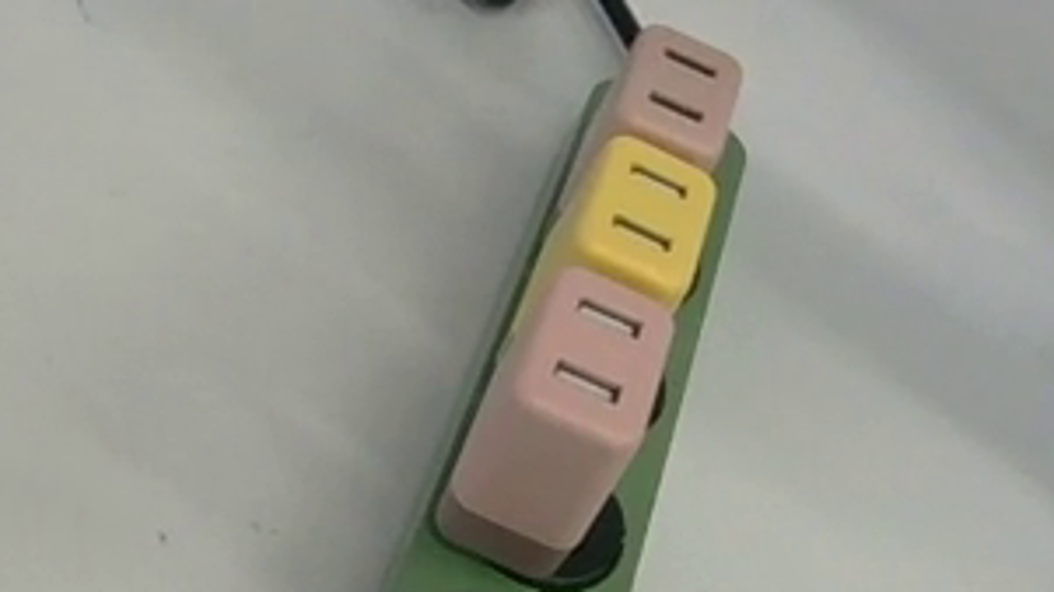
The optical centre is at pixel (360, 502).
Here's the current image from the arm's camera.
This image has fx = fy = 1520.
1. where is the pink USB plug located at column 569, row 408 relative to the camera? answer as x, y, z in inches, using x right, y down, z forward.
(1.4, -0.6, 10.4)
